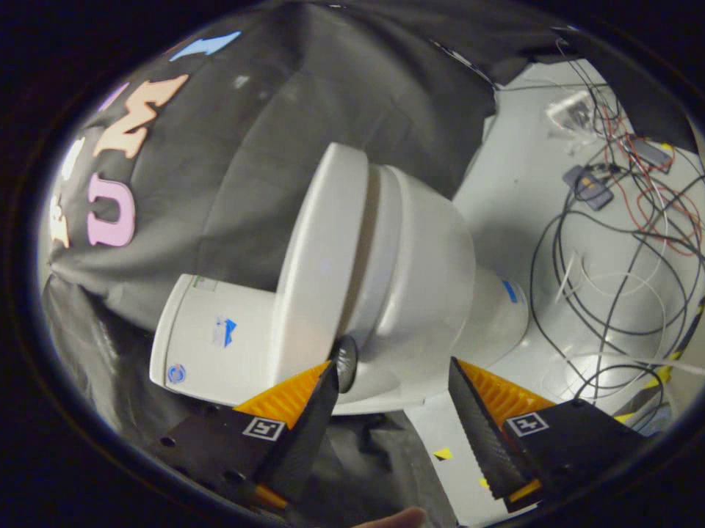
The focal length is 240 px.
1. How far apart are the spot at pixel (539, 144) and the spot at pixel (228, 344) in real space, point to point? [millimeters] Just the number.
874
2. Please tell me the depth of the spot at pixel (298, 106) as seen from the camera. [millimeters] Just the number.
522
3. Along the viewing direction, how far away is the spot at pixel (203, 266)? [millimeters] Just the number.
687
